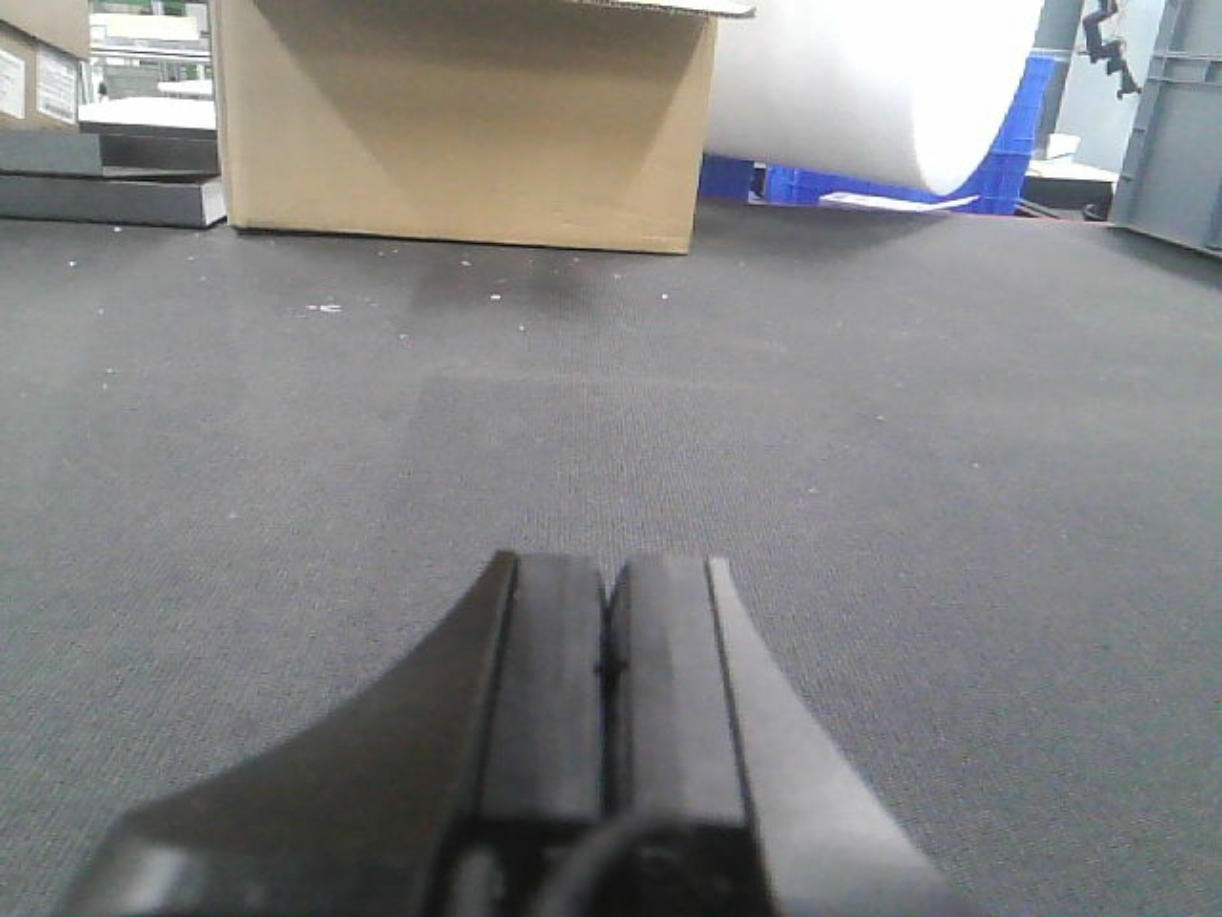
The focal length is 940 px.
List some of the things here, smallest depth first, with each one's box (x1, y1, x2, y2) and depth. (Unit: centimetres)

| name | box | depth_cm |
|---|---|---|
| brown cardboard box | [214, 0, 750, 252] | 89.0 |
| white plastic roll | [706, 0, 1043, 195] | 98.0 |
| blue plastic crate | [699, 155, 754, 201] | 130.4 |
| blue plastic crate | [766, 55, 1056, 214] | 153.0 |

